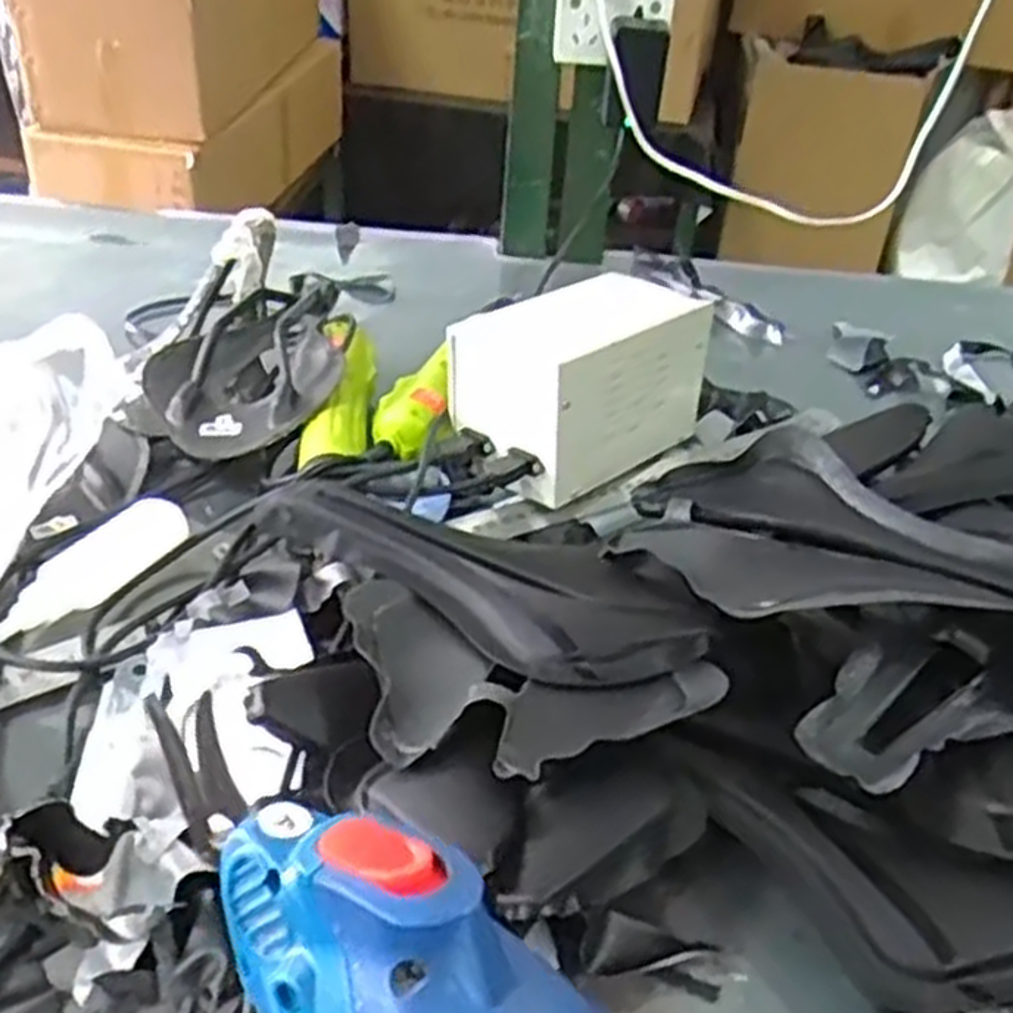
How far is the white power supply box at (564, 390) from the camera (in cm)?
67.5
